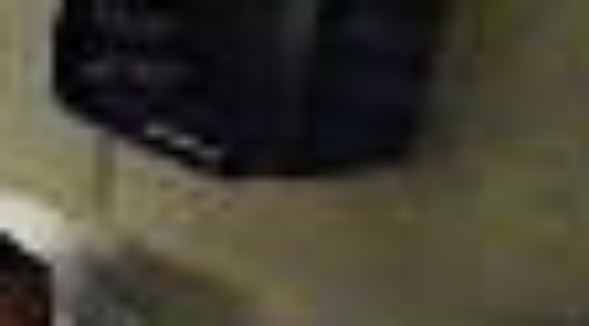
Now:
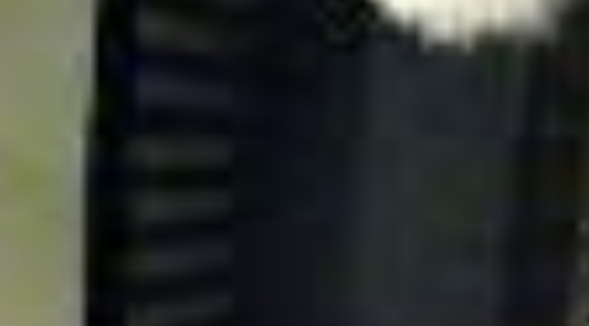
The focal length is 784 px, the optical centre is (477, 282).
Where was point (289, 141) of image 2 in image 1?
out of view
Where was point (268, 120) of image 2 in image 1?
out of view
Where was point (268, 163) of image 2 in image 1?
out of view
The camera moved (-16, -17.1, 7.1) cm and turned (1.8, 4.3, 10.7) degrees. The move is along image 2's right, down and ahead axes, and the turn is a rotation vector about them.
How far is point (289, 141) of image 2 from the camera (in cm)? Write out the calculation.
In image 1: out of view, so can't triangulate
Depth ≈ 57.6 cm
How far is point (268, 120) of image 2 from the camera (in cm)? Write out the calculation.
In image 1: out of view, so can't triangulate
Depth ≈ 58.3 cm
